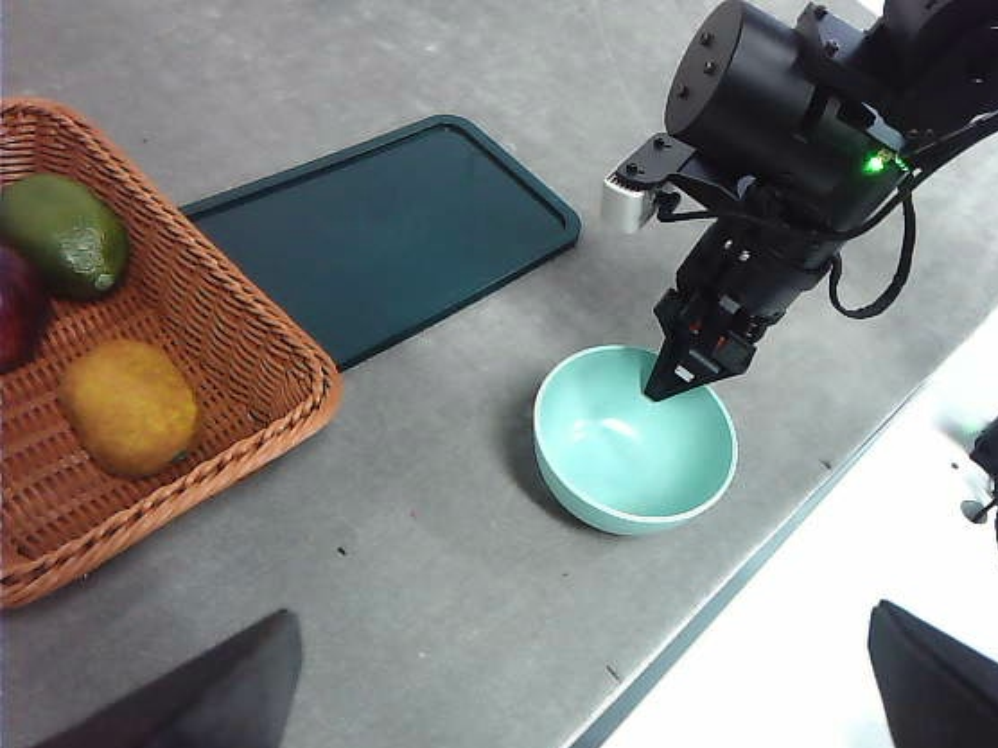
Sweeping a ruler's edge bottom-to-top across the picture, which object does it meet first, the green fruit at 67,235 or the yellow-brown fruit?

The yellow-brown fruit.

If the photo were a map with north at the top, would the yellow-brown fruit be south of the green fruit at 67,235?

Yes.

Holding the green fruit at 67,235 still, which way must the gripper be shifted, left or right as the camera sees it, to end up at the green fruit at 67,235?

Left.

